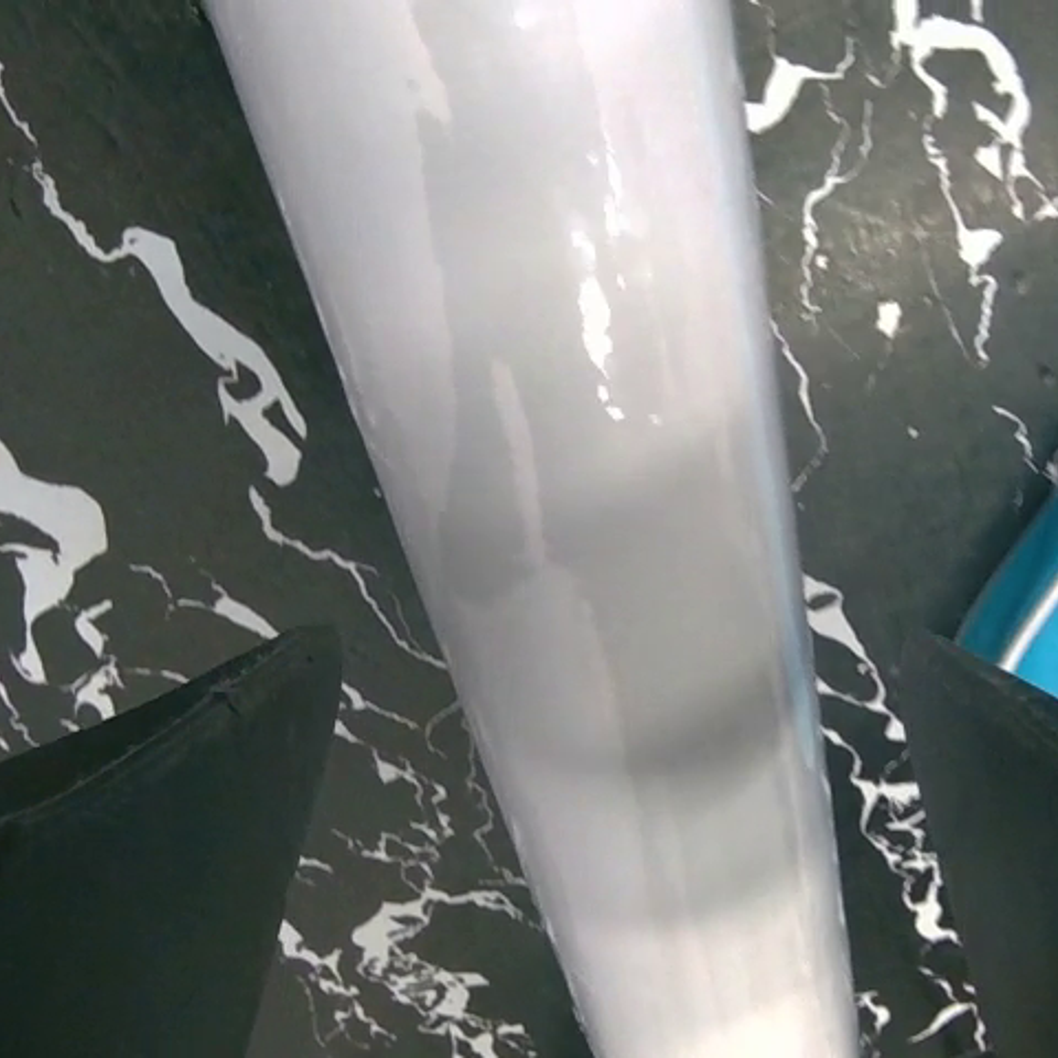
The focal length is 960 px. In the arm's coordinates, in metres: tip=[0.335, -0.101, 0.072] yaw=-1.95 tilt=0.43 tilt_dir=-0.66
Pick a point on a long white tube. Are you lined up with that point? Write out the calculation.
Long white tube: at (501, 137)
Where the gripper would land: (616, 651)
Gap right in the picture ≈ -0.014 m
Gap up in the picture ≈ 0.074 m
Picture right, in the arm's axes = (cos(yaw), sin(yaw)) = (cos(-1.95), sin(-1.95)) = (-0.370, -0.929)
Picture up, in the arm's axes = (-sin(yaw), cos(yaw)) = (0.929, -0.370)
Move = gap right × picture right + gap up × picture up = -0.014 × (-0.370, -0.929) + 0.074 × (0.929, -0.370) = (0.074, -0.014) m
Goal = tip + move = (0.335, -0.101) + (0.074, -0.014) = (0.409, -0.115) m
Length of the move = √(0.074² + (-0.014)²) = 0.075 m
Lined up (within 0.02 m)? 0.075 ≥ 0.02, so no
